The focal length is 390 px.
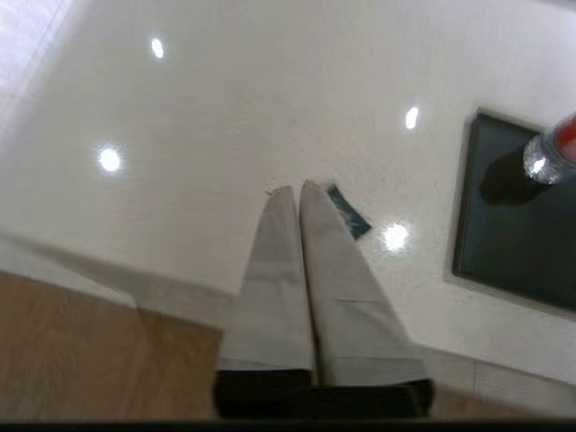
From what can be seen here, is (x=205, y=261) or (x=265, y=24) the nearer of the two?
(x=205, y=261)

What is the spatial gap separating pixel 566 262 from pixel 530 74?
29.8 cm

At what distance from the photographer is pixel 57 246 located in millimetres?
429

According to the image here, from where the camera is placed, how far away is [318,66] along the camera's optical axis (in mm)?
572

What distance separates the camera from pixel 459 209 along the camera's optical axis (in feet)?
1.736

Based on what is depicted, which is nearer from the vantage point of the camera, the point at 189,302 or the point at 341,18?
the point at 189,302

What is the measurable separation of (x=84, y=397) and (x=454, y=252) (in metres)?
1.045

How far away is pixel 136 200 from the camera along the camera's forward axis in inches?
18.09

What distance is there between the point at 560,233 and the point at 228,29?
53.7 centimetres

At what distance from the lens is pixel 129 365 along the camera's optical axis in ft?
3.562

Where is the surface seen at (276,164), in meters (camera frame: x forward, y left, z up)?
(0.508, 0.016, 0.066)

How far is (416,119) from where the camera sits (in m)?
0.568

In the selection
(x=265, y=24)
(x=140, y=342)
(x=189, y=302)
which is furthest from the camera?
(x=140, y=342)

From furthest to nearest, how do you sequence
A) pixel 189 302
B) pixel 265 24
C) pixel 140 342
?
1. pixel 140 342
2. pixel 265 24
3. pixel 189 302

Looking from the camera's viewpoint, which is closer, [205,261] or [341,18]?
[205,261]

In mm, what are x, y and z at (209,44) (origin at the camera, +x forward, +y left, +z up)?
(553, 114, 245)

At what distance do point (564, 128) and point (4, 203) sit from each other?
0.676 meters

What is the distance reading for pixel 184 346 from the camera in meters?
1.125

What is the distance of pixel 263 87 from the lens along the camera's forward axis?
54.4 centimetres

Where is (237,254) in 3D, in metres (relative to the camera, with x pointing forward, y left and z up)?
(0.458, 0.060, -0.046)

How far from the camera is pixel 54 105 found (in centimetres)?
48.0

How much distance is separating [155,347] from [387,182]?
0.897 m

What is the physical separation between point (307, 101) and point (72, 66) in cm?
32.0
